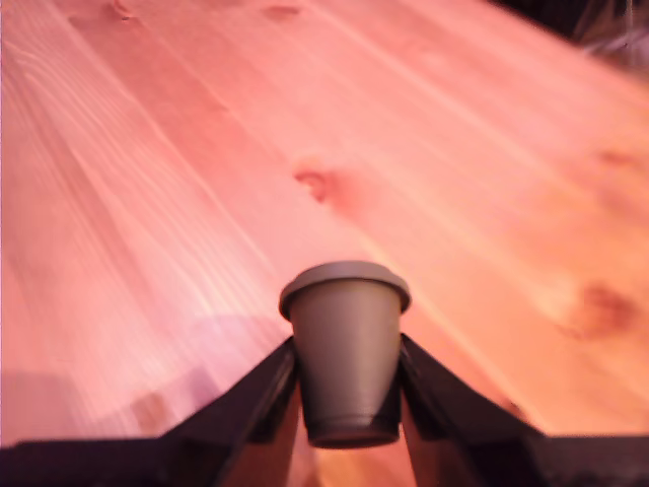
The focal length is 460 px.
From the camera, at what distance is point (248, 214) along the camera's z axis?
0.767 ft

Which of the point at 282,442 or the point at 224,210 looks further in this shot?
the point at 224,210

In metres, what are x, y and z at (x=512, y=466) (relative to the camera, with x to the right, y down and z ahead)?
(0.023, 0.027, 0.057)

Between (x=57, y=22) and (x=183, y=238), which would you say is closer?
(x=183, y=238)

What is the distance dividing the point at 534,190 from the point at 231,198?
0.581ft

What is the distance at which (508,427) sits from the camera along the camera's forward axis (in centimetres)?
7.8

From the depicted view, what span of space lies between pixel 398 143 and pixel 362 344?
20.5cm

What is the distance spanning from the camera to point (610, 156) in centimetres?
30.6

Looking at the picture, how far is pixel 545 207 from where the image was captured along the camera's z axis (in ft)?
0.866

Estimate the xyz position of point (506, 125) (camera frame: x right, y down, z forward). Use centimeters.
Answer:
(12.3, -8.4, 31.7)

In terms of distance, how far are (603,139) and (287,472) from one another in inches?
12.48

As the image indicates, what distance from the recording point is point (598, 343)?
0.207 meters

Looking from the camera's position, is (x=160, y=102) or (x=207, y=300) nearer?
(x=207, y=300)

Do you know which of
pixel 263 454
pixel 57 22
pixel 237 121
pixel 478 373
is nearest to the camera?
pixel 263 454

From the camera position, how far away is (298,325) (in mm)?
117

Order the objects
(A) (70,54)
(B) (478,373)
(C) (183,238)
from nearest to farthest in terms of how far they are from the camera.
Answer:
(B) (478,373) → (C) (183,238) → (A) (70,54)

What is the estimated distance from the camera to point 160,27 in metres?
0.351

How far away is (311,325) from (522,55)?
1.218 ft

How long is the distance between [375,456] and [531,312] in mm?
102

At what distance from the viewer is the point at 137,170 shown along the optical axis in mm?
246

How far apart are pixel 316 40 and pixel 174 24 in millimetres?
110

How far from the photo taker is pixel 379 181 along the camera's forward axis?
26.3cm

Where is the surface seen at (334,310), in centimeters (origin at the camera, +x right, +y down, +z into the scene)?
(0.2, 1.5, 11.0)
